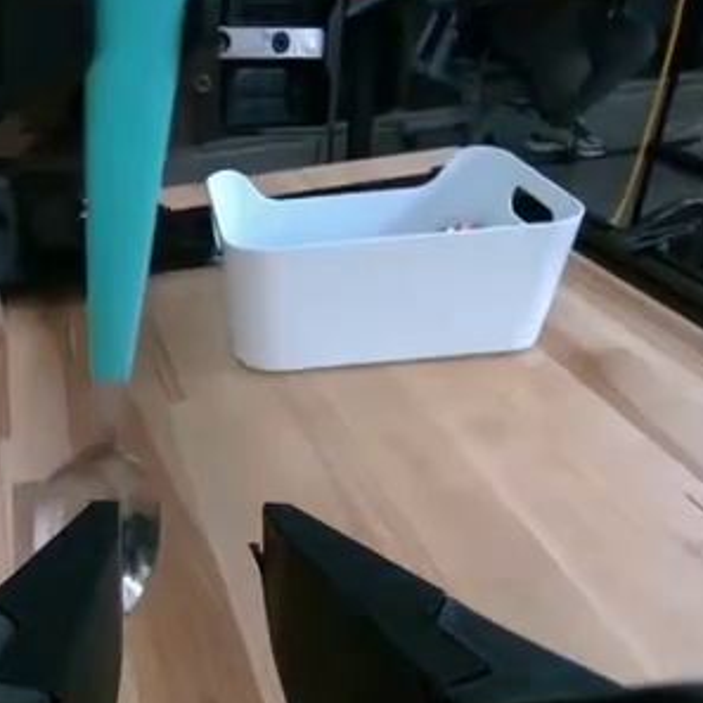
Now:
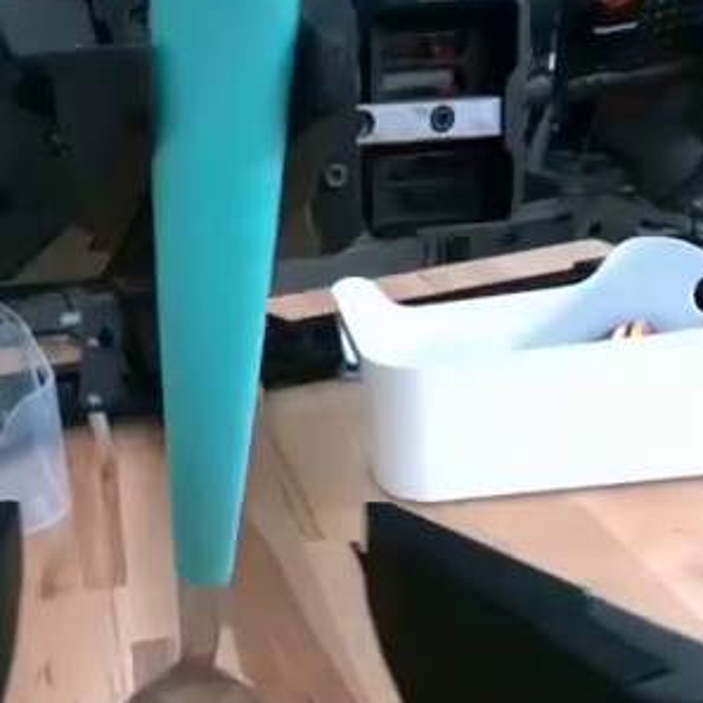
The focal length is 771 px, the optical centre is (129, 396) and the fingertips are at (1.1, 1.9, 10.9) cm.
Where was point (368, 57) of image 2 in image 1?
out of view
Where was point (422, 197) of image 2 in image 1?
[264, 103]
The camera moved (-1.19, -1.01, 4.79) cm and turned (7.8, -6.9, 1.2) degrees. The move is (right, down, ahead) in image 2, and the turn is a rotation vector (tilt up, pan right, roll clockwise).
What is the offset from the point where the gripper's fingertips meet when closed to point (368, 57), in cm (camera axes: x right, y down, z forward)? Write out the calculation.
In image 1: out of view, so can't triangulate
Estimated depth ≈ 18.9 cm
Right of the camera = (x − centre x) × depth ÷ focal length = (368 − 129) × 18.9 ÷ 771 = 5.9 cm
Down from the camera = (y − centre y) × depth ÷ focal length = (57 − 396) × 18.9 ÷ 771 = -8.3 cm
Offset = (right, down, depth) − fingertips = (5.9, -8.3, 18.9) − (1.1, 1.9, 10.9) = (4.8, -10.2, 8.0) cm
Would closing now pinch that exact spot? no
